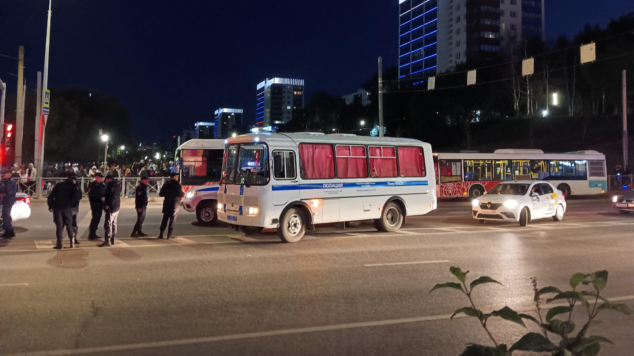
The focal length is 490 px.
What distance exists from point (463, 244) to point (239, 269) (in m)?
6.33

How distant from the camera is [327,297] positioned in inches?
294

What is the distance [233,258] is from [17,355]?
5.88m

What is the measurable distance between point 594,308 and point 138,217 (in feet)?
42.2

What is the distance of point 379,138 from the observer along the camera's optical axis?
1570cm

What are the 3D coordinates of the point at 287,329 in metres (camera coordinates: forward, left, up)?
(5.93, 0.35, -1.83)

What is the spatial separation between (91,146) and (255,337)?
58.9m

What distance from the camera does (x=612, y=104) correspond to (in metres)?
60.1

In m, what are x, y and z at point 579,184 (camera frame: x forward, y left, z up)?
(33.62, -17.99, -0.46)

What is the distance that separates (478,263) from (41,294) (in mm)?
8122

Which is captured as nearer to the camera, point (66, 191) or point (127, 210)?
point (66, 191)

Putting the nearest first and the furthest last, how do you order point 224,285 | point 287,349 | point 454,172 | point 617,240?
1. point 287,349
2. point 224,285
3. point 617,240
4. point 454,172

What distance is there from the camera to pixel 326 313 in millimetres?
6613

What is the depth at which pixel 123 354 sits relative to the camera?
16.8 feet

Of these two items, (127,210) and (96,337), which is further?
(127,210)

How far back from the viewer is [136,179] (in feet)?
94.7

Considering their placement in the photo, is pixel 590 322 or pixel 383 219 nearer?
pixel 590 322

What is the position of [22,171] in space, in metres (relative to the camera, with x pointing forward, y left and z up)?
(29.25, 17.54, 0.37)

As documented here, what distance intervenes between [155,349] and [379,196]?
10.6 m

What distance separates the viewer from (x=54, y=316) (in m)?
6.40

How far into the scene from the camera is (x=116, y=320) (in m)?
6.27

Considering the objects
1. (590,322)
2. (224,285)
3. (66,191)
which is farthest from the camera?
(66,191)

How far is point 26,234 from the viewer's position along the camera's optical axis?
14.5m
